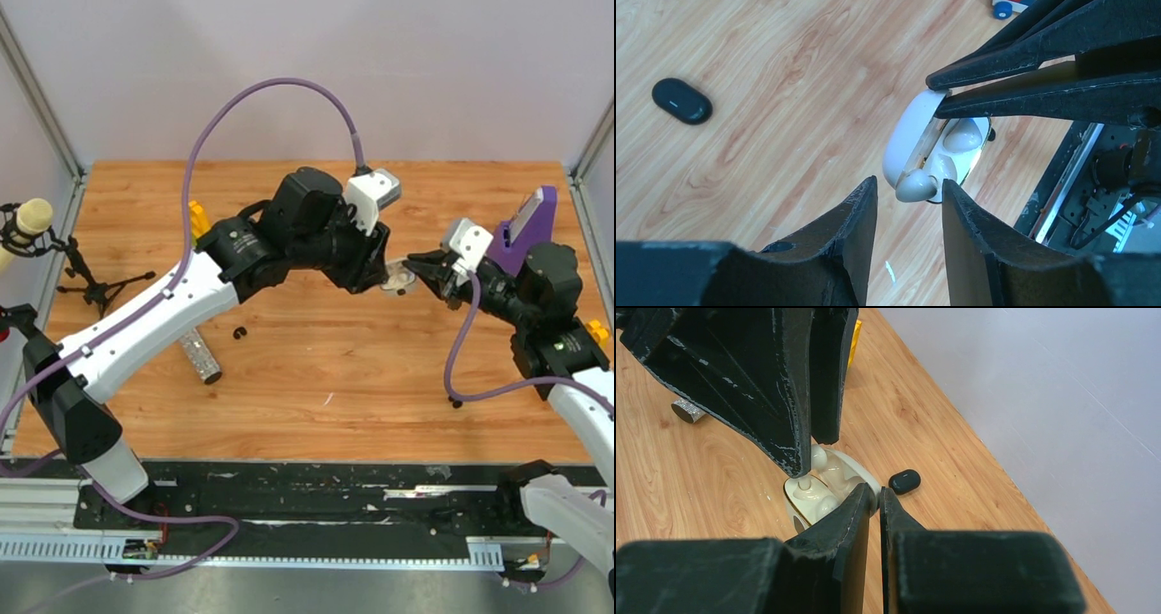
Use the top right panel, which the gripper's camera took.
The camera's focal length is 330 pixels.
Input: Determine the physical width of the shut black case at x=682, y=100. I need it in centimeters.
Output: 3.9
Input: Order the shut black case at x=682, y=100 and the open white charging case at x=906, y=141 by distance to the camera: which is closest?
Output: open white charging case
